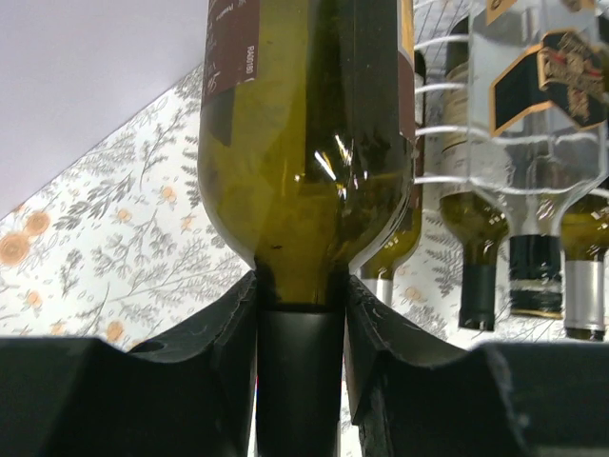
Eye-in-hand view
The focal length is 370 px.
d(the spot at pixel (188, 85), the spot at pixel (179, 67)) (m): 0.023
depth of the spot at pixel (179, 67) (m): 0.449
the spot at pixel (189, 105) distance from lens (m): 0.459
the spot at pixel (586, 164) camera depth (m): 0.221
